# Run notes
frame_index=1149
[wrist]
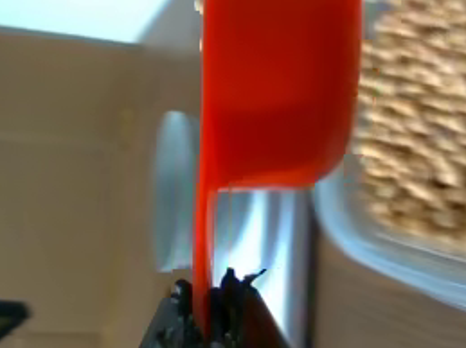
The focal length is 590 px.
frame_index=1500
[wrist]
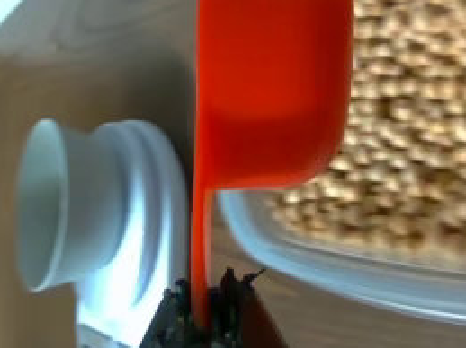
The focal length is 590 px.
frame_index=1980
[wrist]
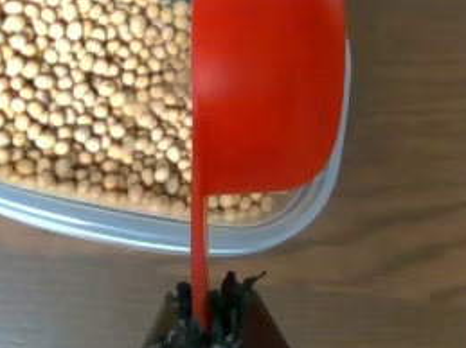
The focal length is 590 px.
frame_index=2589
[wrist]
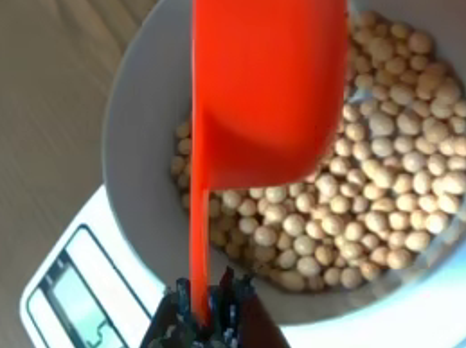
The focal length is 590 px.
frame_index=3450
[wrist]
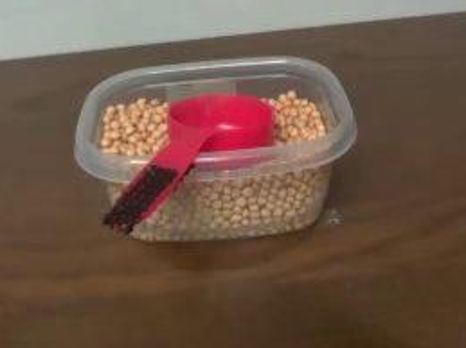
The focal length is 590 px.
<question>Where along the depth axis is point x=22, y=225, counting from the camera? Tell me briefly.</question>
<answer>It's roughly 37.9 centimetres from the lens.</answer>
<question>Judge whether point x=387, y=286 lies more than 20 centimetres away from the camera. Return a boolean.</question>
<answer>True</answer>
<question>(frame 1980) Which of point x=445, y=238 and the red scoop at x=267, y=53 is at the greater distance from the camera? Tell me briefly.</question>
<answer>Point x=445, y=238 lies farther out.</answer>
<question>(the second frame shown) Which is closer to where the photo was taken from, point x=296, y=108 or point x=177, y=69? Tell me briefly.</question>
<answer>Point x=296, y=108, I think.</answer>
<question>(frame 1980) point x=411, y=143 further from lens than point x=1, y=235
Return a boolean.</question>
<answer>True</answer>
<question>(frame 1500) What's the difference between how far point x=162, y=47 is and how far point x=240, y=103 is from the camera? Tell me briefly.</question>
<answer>35.1 centimetres, approximately.</answer>
